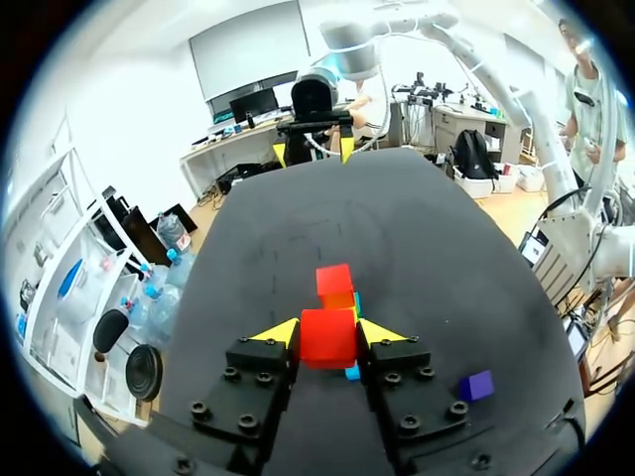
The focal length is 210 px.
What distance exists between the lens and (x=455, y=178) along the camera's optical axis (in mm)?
1619

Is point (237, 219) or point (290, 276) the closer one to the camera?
point (290, 276)

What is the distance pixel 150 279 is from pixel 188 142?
2.192m

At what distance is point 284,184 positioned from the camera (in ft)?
2.020

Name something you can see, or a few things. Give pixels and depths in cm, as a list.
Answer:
- held red cube [326, 347]: 10.0 cm

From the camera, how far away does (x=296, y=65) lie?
7.159 feet

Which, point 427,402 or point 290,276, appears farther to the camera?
point 290,276

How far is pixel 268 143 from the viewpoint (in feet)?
9.307

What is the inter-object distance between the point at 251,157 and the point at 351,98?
1.752m

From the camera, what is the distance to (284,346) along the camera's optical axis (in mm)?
78

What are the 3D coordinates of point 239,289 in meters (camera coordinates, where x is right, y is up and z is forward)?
(-0.158, -0.084, 0.348)

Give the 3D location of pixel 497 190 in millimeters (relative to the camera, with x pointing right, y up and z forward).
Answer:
(1696, 513, 1520)

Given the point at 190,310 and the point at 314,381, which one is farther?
the point at 190,310

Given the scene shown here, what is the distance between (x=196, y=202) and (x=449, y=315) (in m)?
3.106

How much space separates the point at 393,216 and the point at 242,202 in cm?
43.2

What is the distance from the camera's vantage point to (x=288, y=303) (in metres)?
0.310

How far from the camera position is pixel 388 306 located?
27.7 centimetres

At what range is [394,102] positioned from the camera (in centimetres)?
207.7
